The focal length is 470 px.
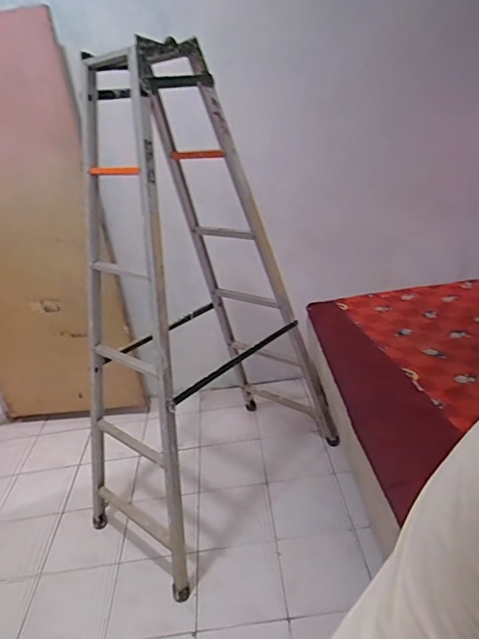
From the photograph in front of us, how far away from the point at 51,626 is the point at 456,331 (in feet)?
5.94

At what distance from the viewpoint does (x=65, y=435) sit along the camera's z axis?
2422 millimetres

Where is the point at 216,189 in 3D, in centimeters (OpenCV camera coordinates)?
(-8.7, -48.5, 175.8)

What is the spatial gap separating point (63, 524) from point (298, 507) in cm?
104.5

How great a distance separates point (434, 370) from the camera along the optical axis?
167.1 centimetres

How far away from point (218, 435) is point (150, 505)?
538 mm

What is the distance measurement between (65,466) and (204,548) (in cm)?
85.0

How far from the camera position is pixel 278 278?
185.6cm

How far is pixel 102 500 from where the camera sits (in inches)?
76.00

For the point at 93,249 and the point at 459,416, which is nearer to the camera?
the point at 459,416

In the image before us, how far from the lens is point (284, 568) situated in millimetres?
1722

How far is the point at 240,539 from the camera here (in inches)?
72.65

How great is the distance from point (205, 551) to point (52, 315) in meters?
1.39

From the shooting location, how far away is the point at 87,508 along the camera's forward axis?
2.12 metres

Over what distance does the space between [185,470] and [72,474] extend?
0.56m

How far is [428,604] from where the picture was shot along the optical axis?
23.5 cm

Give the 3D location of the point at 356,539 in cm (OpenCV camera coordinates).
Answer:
(45.3, 84.9, 181.7)

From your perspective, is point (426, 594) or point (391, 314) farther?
point (391, 314)

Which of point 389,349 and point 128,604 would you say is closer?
point 128,604

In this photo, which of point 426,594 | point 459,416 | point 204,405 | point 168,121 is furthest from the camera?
point 204,405

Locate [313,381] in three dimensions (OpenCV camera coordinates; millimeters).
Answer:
(334, 277, 2103)

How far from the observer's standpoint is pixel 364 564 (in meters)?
1.72

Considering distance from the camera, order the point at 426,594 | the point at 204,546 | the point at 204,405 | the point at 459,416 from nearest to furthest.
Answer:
the point at 426,594 → the point at 459,416 → the point at 204,546 → the point at 204,405
